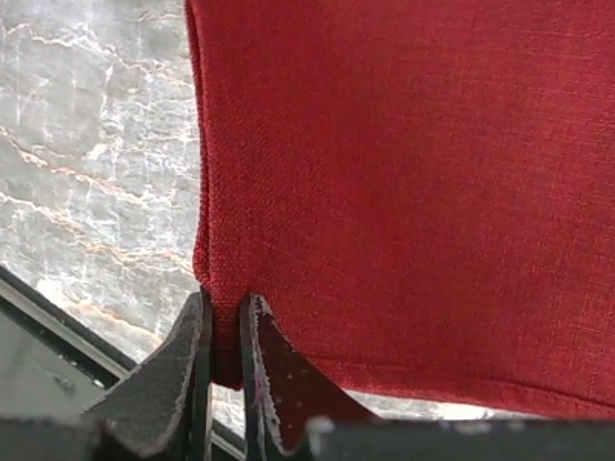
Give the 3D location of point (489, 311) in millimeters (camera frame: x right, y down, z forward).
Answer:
(61, 27, 212)

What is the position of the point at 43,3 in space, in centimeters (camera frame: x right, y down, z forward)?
(-12.1, -10.4, 26.1)

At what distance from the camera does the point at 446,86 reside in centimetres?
20.3

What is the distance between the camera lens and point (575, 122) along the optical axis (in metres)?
0.194

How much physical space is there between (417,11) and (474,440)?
7.43 inches

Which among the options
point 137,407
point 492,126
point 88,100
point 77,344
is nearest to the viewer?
point 137,407

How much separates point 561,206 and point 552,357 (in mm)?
51

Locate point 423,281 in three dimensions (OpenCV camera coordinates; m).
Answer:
(0.039, 0.018, 0.214)

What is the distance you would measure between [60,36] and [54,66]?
0.014 metres

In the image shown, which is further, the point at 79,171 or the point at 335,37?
the point at 79,171

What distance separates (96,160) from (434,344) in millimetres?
167

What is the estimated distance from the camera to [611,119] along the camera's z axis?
0.191 metres

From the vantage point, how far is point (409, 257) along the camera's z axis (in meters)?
0.213

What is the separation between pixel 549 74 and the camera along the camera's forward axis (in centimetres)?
19.4

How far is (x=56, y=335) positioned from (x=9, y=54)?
0.471 ft

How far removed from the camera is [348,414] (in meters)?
0.080

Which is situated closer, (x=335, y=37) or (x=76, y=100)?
(x=335, y=37)

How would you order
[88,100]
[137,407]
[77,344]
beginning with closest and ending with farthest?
1. [137,407]
2. [88,100]
3. [77,344]

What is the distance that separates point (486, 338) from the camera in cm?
21.5

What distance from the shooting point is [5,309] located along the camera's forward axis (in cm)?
30.8

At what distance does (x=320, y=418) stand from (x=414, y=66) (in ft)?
0.508

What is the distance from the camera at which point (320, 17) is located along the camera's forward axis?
0.206 meters

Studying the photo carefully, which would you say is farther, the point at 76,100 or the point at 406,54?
the point at 76,100
